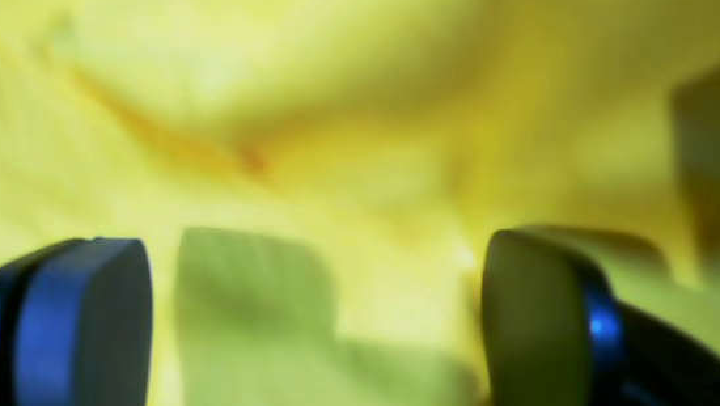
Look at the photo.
Prompt: Farther one, pixel column 113, row 266 or pixel column 697, row 404?
Response: pixel column 113, row 266

Prompt: Distance of pixel column 76, row 366 from the lens?
Response: 0.078 metres

Prompt: How far is pixel column 113, row 266 from pixel column 118, row 283?
Response: 0.003 metres

Prompt: Pixel column 58, row 288 — depth?
Response: 0.081 metres

Prompt: Along the viewing direction, how far away is pixel column 118, row 283?
Response: 0.094 metres

